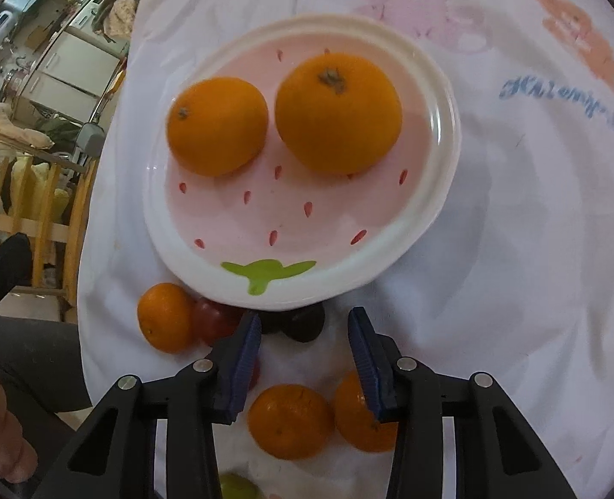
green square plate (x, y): no green square plate in this image
the point at column 152, row 292 depth: 14 cm
depth reading for the point at column 122, row 235: 17 cm
dark grape pixel: column 304, row 327
pink strawberry-pattern plate pixel: column 446, row 144
